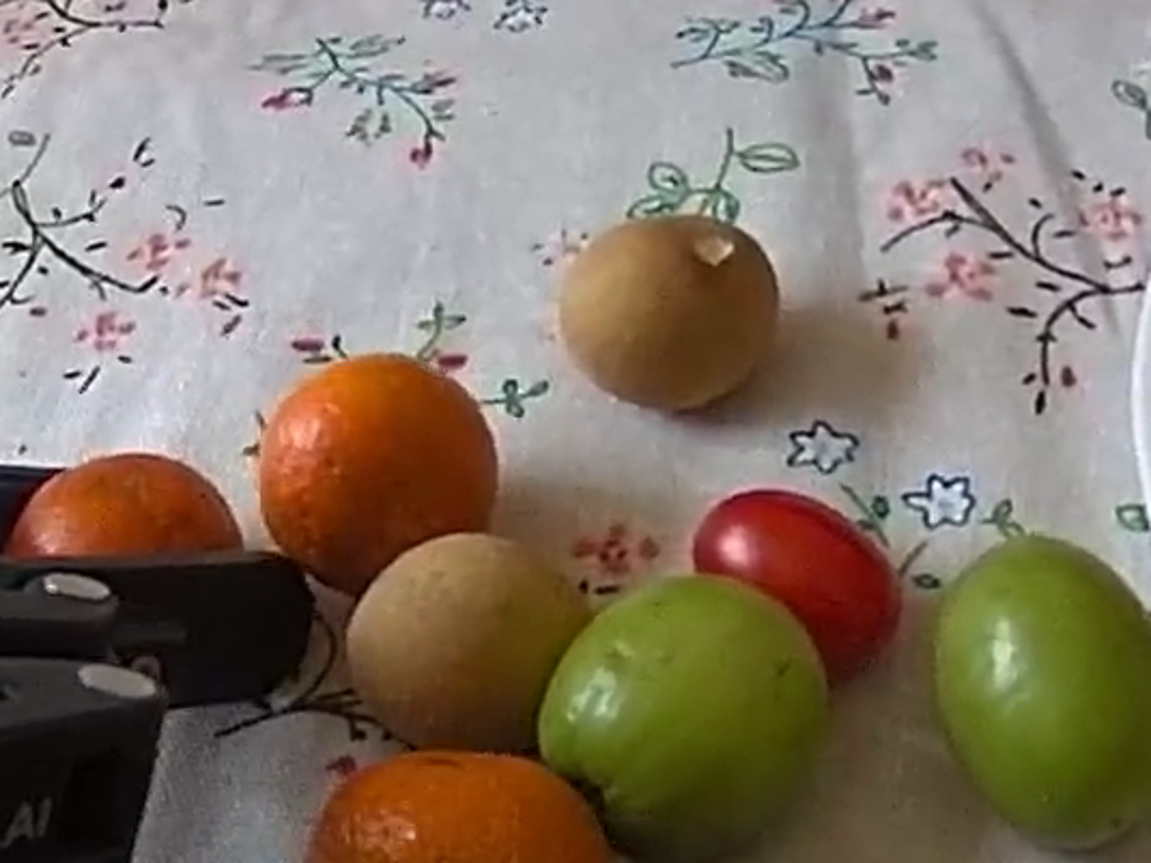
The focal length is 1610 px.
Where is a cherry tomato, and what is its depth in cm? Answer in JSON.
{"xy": [784, 545], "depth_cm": 18.8}
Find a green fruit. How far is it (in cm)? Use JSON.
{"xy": [1059, 700], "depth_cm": 16.0}
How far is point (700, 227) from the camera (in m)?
0.21
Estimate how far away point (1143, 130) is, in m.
0.24
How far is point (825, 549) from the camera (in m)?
0.19
